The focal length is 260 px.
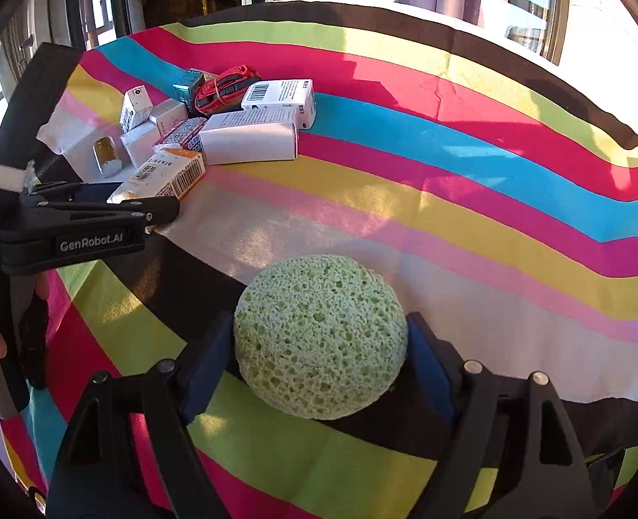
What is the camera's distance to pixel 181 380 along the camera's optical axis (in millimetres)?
65

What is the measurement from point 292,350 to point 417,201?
0.447 ft

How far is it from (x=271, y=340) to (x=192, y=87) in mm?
263

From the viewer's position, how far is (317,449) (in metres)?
0.086

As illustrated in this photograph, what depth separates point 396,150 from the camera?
21.3cm

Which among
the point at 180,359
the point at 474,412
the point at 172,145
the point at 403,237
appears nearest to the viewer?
the point at 474,412

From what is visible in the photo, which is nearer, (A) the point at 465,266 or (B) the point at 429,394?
(B) the point at 429,394

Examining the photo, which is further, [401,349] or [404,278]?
[404,278]

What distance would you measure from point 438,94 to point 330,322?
0.263 meters

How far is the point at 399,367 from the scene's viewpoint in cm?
9.5

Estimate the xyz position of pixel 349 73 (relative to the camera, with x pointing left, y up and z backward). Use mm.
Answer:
(-35, 211, -235)

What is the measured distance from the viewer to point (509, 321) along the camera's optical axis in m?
0.117

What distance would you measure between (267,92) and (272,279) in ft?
0.642

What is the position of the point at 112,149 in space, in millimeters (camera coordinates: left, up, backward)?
(231, 119, -197)

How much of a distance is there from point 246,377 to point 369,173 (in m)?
0.166

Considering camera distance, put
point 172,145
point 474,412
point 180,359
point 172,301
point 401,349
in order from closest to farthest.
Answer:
point 474,412 < point 180,359 < point 401,349 < point 172,301 < point 172,145

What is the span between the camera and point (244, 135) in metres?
0.182

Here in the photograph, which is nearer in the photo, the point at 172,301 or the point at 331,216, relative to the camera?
the point at 172,301

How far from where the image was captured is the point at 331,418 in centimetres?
8.8

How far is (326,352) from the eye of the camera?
0.313 ft

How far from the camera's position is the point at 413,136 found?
21.8 cm

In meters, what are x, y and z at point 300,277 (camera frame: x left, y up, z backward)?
(0.008, -0.008, -0.117)

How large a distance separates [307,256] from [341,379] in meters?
0.060
